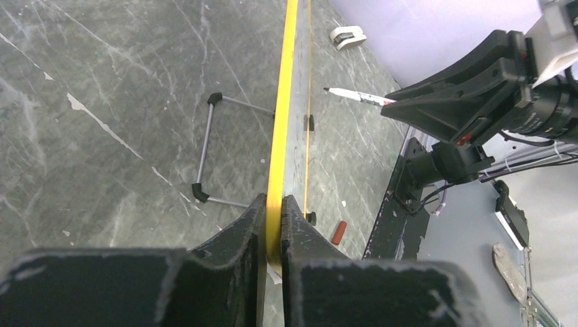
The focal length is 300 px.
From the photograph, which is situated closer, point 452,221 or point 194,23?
point 194,23

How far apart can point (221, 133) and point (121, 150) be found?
12.6 cm

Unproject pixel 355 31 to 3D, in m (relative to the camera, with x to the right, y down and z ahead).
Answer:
(0.153, -0.305, 0.668)

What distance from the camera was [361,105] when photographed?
0.622m

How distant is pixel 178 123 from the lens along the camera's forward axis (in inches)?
14.55

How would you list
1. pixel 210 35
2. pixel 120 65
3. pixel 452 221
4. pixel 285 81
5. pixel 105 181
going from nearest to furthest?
pixel 285 81 < pixel 105 181 < pixel 120 65 < pixel 210 35 < pixel 452 221

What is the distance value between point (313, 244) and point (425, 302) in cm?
5.3

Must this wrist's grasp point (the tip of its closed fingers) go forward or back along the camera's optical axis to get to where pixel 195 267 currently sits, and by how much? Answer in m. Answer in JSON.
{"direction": "back", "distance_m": 0.113}

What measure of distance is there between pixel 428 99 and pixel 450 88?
0.022 m

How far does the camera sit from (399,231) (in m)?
0.544

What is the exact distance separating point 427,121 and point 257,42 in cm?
32.3

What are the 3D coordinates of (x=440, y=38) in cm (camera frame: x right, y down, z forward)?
(36.1, -30.1, 69.0)

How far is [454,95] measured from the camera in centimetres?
27.4

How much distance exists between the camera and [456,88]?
0.904 feet

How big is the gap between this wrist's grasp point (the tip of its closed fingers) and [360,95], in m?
0.214

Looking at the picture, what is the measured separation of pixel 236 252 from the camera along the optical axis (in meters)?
0.076

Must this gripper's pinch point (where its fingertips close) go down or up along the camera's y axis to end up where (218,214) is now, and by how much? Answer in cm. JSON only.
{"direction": "down", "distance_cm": 4.3}

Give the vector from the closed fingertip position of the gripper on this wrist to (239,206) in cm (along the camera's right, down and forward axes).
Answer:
(-5.6, 3.5, 22.8)

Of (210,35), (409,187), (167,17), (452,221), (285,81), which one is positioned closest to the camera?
(285,81)

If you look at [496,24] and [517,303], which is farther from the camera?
[517,303]

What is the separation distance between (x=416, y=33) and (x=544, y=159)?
1.423 feet

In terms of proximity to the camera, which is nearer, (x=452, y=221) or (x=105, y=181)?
(x=105, y=181)

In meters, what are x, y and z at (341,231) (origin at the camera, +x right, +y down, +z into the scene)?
(0.082, 0.103, 0.457)

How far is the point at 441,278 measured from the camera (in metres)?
0.034

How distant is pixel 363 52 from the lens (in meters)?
0.710

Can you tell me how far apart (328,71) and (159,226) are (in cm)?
43.8

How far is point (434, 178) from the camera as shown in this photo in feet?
1.899
